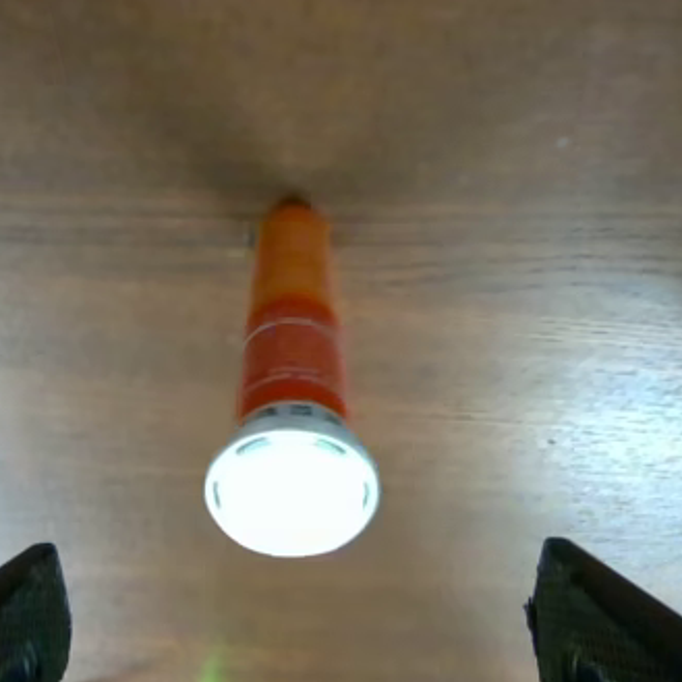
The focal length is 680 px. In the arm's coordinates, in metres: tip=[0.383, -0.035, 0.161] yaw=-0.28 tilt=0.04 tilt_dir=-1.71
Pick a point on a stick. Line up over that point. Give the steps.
Stick: at (291, 413)
Going straight down, the gripper lands at: (302, 370)
Offset right in the picture ≈ -0.002 m
Offset up in the picture ≈ -0.004 m
Picture right, in the arm's axes = (cos(yaw), sin(yaw)) = (cos(-0.28), sin(-0.28)) = (0.961, -0.276)
Picture up, in the arm's axes = (-sin(yaw), cos(yaw)) = (0.276, 0.961)
Move = offset right × picture right + offset up × picture up = -0.002 × (0.961, -0.276) + (-0.004) × (0.276, 0.961) = (-0.003, -0.003) m
New position = tip + move = (0.383, -0.035) + (-0.003, -0.003) = (0.380, -0.038) m
Length of the move = √((-0.003)² + (-0.003)²) = 0.004 m
Already lined up (within 0.02 m)? 0.004 < 0.02, so yes
